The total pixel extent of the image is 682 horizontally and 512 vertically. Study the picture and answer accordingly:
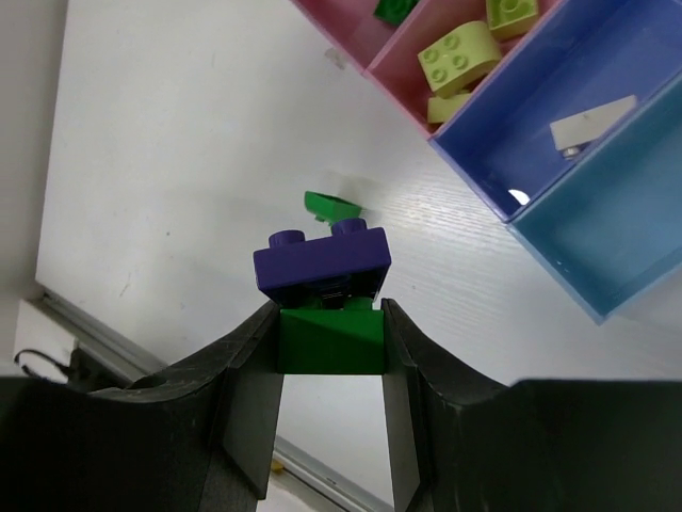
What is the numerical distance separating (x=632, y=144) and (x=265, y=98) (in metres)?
0.338

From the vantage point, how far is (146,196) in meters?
0.553

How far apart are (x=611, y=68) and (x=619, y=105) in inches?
1.85

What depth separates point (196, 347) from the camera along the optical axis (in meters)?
0.503

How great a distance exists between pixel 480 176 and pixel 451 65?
82 mm

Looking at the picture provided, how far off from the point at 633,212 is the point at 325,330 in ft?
0.824

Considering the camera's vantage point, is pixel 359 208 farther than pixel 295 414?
No

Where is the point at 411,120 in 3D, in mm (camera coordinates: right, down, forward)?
(41, -89, 280)

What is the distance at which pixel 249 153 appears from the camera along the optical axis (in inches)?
17.94

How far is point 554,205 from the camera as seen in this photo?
0.924 ft

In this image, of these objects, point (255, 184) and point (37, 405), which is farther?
point (255, 184)

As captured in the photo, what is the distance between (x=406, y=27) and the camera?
285 mm

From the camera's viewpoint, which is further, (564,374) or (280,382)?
(564,374)

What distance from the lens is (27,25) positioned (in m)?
0.639

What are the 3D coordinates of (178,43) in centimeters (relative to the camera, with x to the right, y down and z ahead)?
(-21.6, -26.3, 52.0)

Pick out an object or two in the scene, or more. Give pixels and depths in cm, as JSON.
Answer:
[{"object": "blue tray", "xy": [533, 75], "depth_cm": 28.1}, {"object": "green brick", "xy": [330, 339], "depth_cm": 12.3}, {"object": "dark purple brick", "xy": [322, 264], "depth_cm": 9.7}]

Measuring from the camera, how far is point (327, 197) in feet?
1.244

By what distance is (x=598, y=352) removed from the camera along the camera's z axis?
287 millimetres
